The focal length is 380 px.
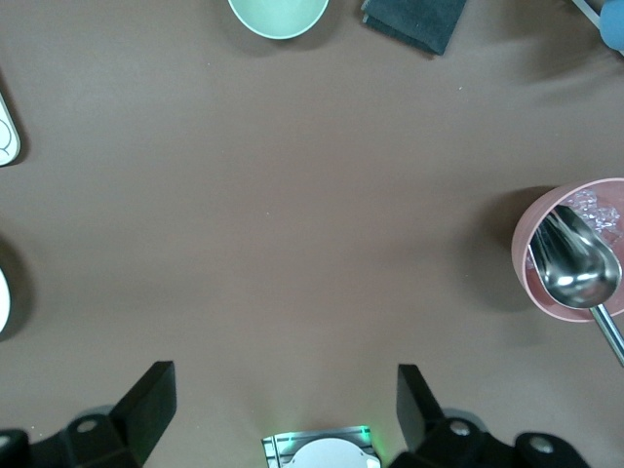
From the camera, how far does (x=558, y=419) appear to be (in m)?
0.677

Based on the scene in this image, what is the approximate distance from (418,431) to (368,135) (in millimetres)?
448

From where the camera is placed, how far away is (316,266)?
0.577 metres

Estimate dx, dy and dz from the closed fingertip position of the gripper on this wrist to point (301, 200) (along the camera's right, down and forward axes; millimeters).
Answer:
(-8, -110, 381)

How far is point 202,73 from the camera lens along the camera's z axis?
489 millimetres

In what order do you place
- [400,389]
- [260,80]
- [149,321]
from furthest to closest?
[149,321] → [260,80] → [400,389]

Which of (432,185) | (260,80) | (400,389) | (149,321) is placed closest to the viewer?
(400,389)

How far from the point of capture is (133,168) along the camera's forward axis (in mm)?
526

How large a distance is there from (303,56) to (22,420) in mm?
767

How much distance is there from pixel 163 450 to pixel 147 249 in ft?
1.301

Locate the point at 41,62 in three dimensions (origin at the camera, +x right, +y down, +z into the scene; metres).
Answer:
(-0.352, -0.223, 0.482)

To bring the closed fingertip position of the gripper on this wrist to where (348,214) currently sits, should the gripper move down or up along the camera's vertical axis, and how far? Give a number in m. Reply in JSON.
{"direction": "up", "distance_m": 0.090}

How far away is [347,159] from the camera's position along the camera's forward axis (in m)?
0.527

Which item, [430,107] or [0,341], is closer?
[430,107]

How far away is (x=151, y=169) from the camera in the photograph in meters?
0.527

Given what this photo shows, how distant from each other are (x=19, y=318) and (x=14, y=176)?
0.757 ft

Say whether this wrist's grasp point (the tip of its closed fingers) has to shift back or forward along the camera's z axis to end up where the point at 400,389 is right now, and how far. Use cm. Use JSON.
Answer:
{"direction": "back", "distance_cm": 2.1}

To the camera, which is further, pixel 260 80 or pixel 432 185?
pixel 432 185

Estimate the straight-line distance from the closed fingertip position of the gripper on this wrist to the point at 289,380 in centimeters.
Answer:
51.5

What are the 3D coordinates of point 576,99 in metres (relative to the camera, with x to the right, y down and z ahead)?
(0.355, -0.184, 0.506)

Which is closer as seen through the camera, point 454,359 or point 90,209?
point 90,209

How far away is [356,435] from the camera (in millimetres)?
682

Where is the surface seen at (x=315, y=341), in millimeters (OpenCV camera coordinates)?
(1, 174, 618)

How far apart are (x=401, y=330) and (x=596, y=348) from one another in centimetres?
33.6

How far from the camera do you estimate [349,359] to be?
0.630 metres

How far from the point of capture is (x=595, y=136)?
0.521m

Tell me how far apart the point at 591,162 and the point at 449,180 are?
0.665 ft
